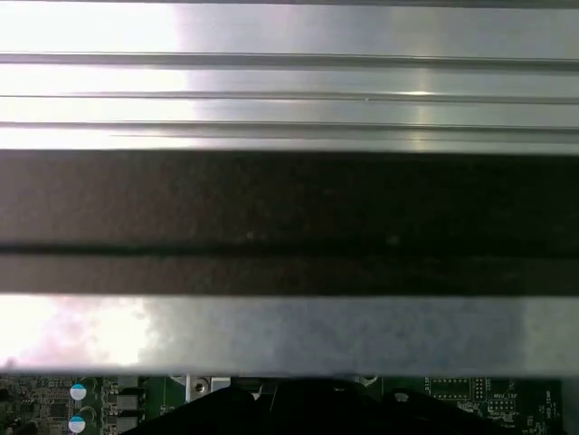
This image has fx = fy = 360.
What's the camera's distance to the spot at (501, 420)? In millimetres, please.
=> 177 millimeters
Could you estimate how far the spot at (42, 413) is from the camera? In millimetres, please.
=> 176 millimeters
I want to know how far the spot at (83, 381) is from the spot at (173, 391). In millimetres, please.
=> 44 millimeters
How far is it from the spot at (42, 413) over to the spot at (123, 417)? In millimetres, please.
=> 43 millimeters
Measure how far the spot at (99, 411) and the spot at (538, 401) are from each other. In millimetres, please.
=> 219 millimeters
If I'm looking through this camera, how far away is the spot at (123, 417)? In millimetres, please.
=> 169 millimeters
